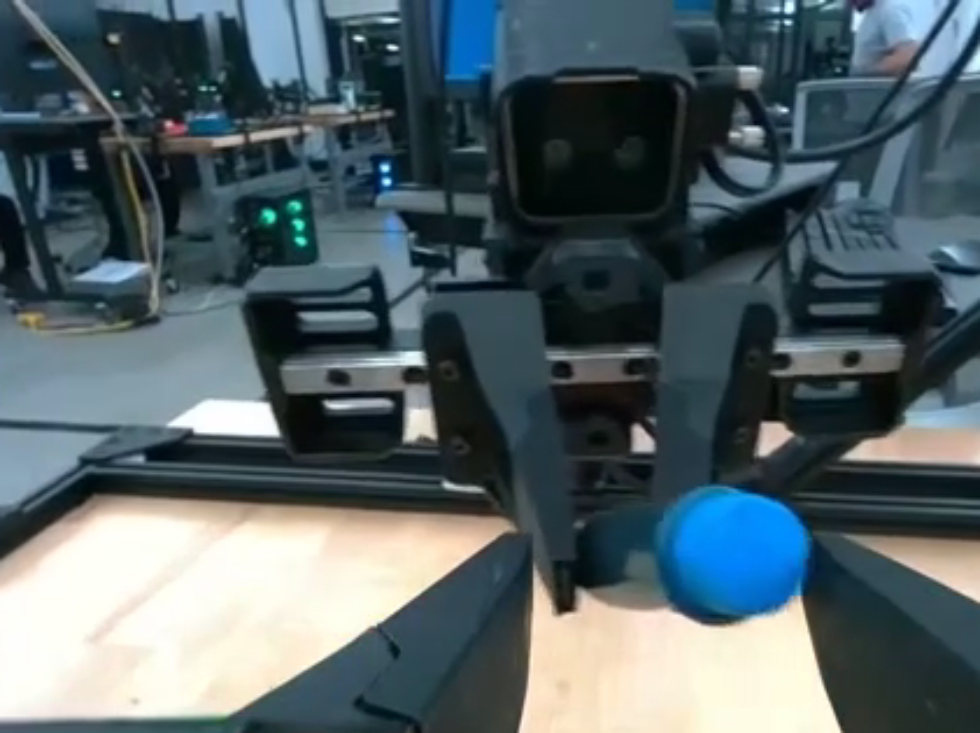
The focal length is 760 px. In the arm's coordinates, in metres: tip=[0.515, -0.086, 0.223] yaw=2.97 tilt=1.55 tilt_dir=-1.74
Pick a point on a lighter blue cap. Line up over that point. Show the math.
Lighter blue cap: at (729, 552)
Going straight down, the gripper lands at: (664, 558)
Gap right in the image ≈ 0.007 m
Gap up in the image ≈ -0.010 m
Image right, in the arm's axes = (cos(yaw), sin(yaw)) = (cos(2.97), sin(2.97)) = (-0.985, 0.171)
Image up, in the arm's axes = (-sin(yaw), cos(yaw)) = (-0.171, -0.985)
Move = gap right × image right + gap up × image up = 0.007 × (-0.985, 0.171) + (-0.010) × (-0.171, -0.985) = (-0.005, 0.011) m
Goal = tip + move = (0.515, -0.086) + (-0.005, 0.011) = (0.510, -0.075) m
Distance to move = √((-0.005)² + 0.011²) = 0.012 m
Lined up before moving (within 0.02 m)? 0.012 < 0.02, so yes
